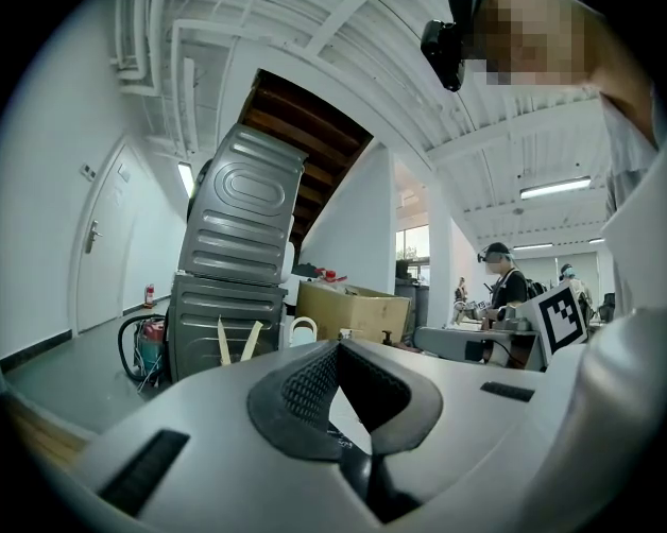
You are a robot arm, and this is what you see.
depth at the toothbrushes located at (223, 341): 339 mm
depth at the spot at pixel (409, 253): 4812 mm
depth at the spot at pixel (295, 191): 853 mm
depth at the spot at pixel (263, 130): 1175 mm
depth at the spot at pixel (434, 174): 1667 mm
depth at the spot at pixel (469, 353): 119 mm
